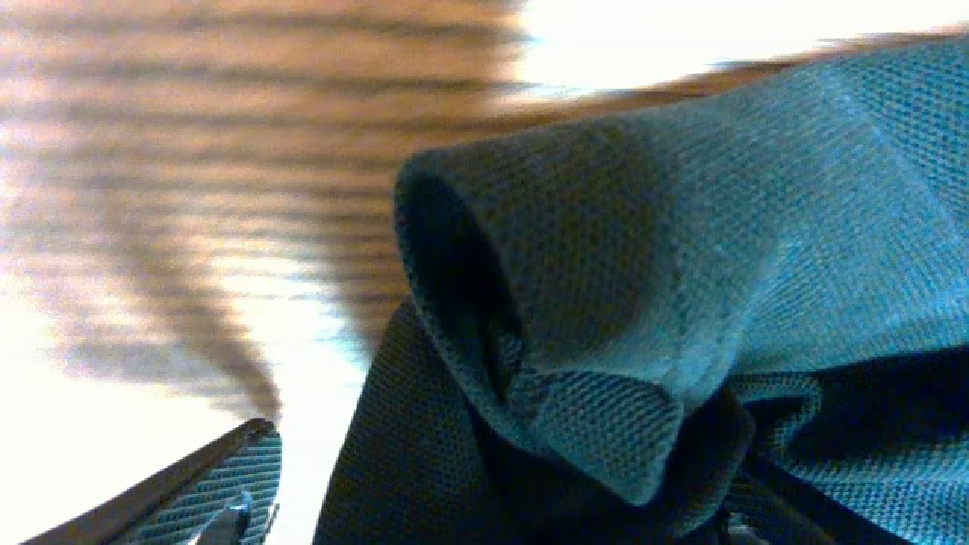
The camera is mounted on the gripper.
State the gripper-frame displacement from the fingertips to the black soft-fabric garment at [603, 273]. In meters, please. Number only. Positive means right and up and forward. 0.015, 0.046, -0.017
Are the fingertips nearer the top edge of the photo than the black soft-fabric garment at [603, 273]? no
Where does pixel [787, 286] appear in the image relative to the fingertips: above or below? above
